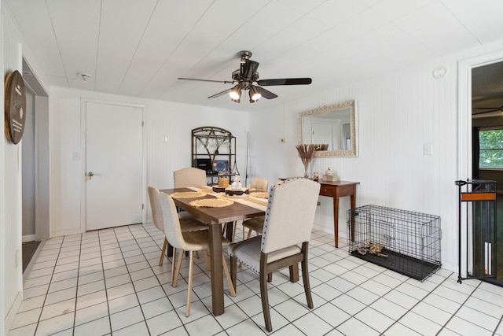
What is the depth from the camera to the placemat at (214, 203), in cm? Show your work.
Edges: (189, 202), (233, 202)
True size parallel to the image plane ≈ 38.2 cm
Apparent size = 233 − 189 = 44 px
Focal length ≈ 250 px
Distance = focal length × true size / apparent size = 250 × 38.2 / 44 = 217.0 cm
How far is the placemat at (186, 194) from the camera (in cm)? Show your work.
Edges: (171, 195), (205, 195)
True size parallel to the image plane ≈ 36.8 cm
Apparent size = 205 − 171 = 34 px
Distance = focal length × true size / apparent size = 250 × 36.8 / 34 = 270.6 cm
